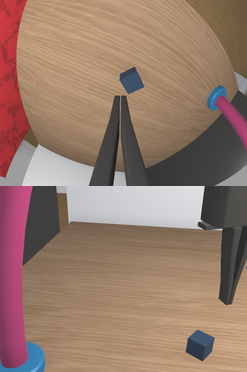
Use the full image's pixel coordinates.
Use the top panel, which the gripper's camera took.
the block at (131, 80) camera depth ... 16.3cm
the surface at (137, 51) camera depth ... 16.7cm
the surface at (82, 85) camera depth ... 20.4cm
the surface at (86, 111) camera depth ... 24.5cm
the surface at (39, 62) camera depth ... 16.8cm
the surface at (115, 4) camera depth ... 12.0cm
